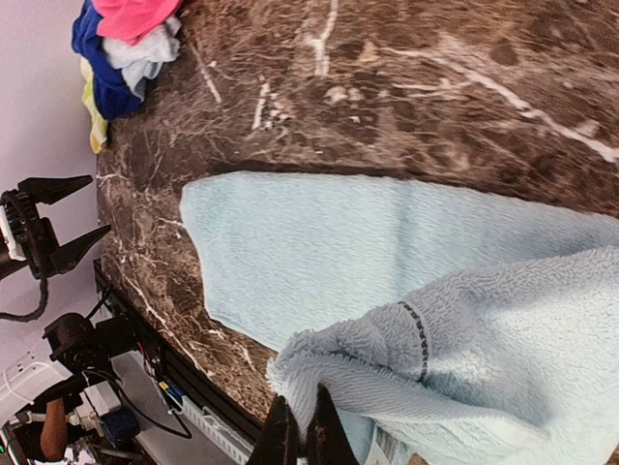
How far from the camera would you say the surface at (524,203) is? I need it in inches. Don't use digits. Six inches.
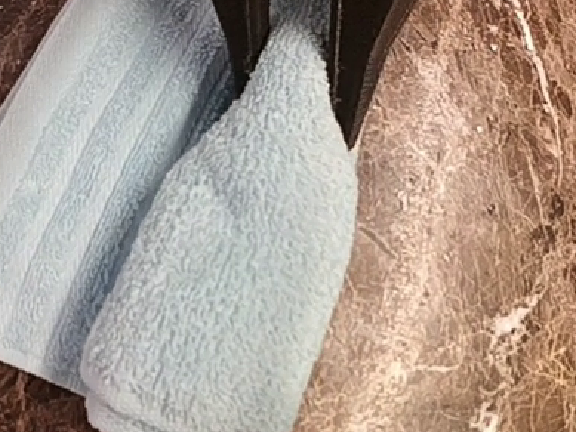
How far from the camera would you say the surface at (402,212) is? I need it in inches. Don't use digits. Seven inches.
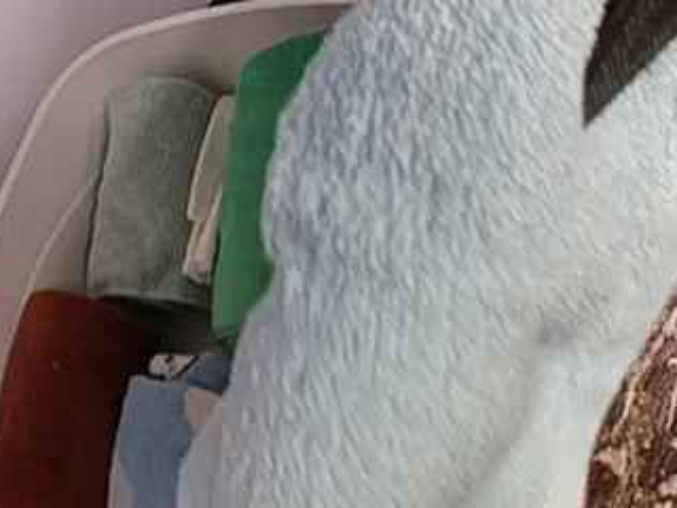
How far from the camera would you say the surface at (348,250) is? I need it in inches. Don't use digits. Four inches.
